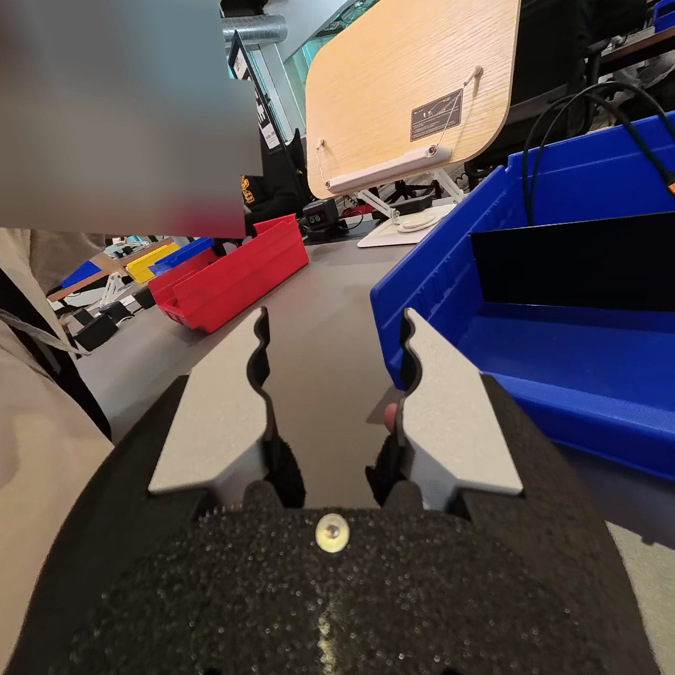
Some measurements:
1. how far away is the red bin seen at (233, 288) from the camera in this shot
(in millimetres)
around 522 mm
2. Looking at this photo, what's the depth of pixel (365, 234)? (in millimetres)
around 645 mm
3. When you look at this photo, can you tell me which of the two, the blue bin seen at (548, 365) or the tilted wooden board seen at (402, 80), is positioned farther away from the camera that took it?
the tilted wooden board
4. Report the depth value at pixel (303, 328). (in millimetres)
around 399 mm
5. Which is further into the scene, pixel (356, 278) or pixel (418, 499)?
pixel (356, 278)
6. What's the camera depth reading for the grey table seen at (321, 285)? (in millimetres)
around 504 mm
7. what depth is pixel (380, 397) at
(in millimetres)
around 245 mm
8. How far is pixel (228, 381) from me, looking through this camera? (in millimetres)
around 87 mm
